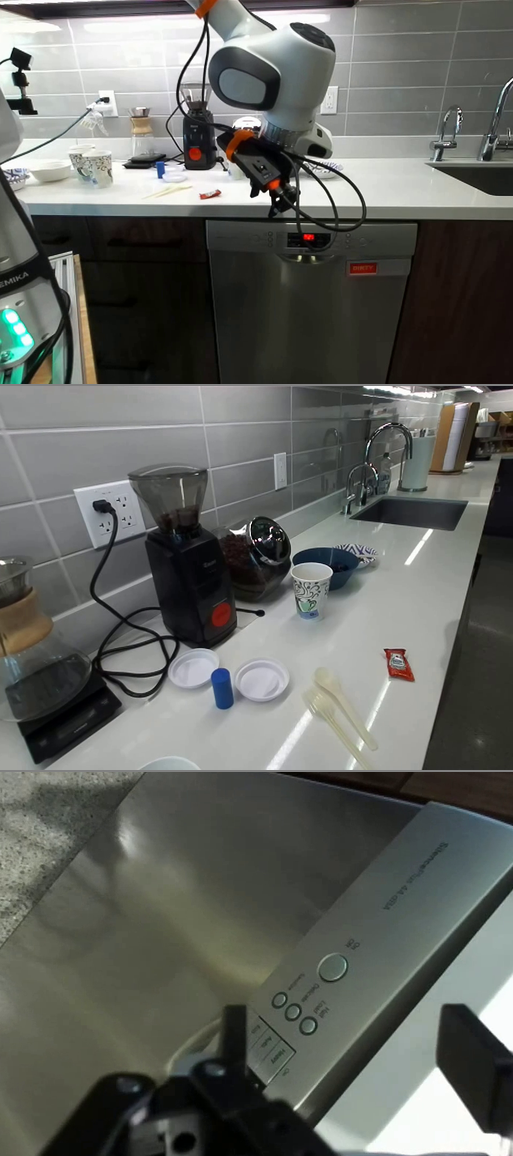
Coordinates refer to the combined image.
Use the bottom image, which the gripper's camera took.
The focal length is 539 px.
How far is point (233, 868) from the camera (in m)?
0.57
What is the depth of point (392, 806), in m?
0.44
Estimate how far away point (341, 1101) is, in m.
0.33
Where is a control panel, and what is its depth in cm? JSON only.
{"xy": [392, 917], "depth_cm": 36.4}
